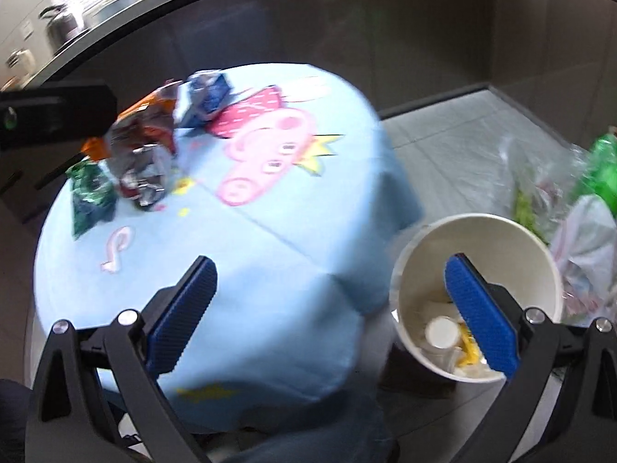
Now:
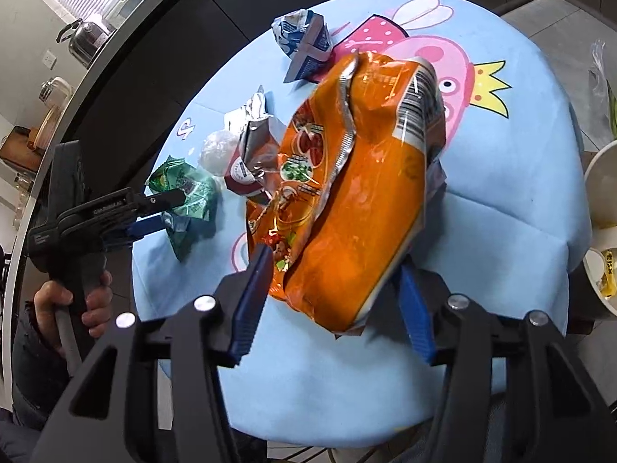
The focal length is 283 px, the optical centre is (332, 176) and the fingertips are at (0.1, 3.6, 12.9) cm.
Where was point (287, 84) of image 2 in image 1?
[178, 129]
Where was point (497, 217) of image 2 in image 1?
[276, 243]
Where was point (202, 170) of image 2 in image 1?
[108, 174]
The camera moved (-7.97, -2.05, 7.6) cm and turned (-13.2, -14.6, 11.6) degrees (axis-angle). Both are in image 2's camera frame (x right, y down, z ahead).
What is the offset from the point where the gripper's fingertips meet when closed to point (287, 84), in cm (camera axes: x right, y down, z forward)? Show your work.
Same point in image 1: (178, 129)
Lens distortion: too large to triangulate
Depth by eye ≈ 32.8 cm
Right of the camera ≈ -5.6 cm
Down from the camera ≈ -11.2 cm
From the fingertips = (right, down, depth) - fingertips = (-5.6, -11.2, 32.8) - (0.1, 3.6, 12.9) = (-5.7, -14.8, 19.9) cm
If I closed now, would that point be between the fingertips? no
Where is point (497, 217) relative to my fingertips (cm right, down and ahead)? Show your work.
Same point in image 1: (276, 243)
Lens distortion: too large to triangulate
Depth by eye ≈ 14.8 cm
Right of the camera ≈ 9.9 cm
Down from the camera ≈ 2.5 cm
From the fingertips = (right, down, depth) - fingertips = (9.9, 2.5, 14.8) - (0.1, 3.6, 12.9) = (9.8, -1.1, 1.9) cm
If I closed now, would that point be between the fingertips? no
